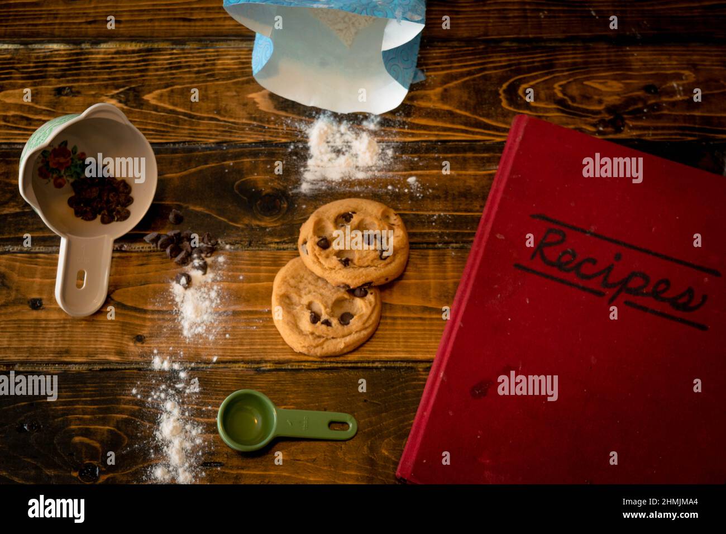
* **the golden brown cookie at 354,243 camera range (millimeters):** 574
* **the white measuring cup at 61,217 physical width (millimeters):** 85
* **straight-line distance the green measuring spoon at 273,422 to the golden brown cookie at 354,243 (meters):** 0.126
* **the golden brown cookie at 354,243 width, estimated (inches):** 2.8
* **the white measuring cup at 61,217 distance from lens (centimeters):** 57.6
